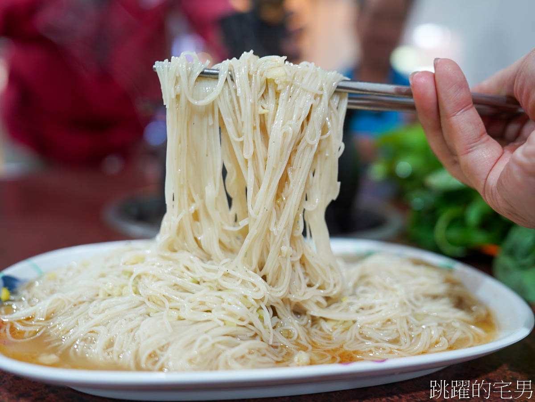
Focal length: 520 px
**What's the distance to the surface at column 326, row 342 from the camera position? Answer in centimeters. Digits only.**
25.6

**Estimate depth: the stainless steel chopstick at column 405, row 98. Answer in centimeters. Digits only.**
27.3

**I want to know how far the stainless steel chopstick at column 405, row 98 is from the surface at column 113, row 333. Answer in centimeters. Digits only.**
18.7

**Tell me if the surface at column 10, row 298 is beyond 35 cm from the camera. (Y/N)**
N

